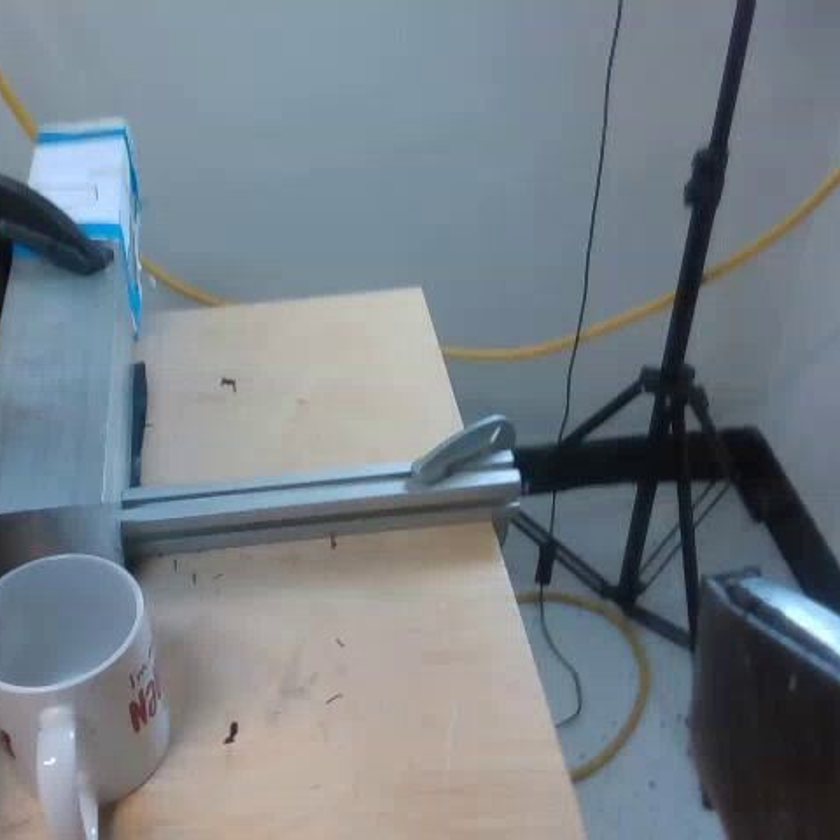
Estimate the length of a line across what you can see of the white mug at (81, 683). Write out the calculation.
Real span ≈ 12.0 cm
Endpoints: (22, 565), (133, 788)
Apparent span = √((133 − 22)² + (788 − 565)²) = 249 px
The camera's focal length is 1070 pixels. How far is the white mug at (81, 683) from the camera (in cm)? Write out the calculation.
Distance from the camera = focal length × real span / apparent span = 1070 × 12.0 / 249 = 51.6 cm
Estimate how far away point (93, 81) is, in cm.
128.4
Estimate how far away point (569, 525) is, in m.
1.775
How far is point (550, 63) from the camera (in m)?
1.306
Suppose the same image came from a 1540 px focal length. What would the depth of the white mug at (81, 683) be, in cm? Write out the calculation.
Distance from the camera = focal length × real span / apparent span = 1540 × 12.0 / 249 = 74.2 cm
